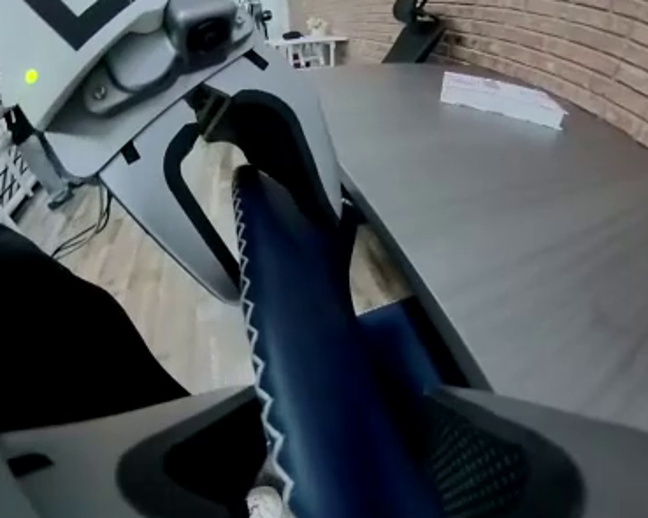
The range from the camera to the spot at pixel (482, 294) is 162 millimeters.
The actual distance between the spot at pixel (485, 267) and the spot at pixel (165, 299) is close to 1235 millimeters.
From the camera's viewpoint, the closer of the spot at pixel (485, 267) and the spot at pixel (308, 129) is the spot at pixel (308, 129).
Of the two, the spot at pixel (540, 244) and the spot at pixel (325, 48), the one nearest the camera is the spot at pixel (540, 244).
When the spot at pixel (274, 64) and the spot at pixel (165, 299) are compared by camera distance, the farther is the spot at pixel (165, 299).
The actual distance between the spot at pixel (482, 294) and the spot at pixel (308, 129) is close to 151 millimeters.
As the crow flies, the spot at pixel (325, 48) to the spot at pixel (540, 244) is 2413 millimeters.
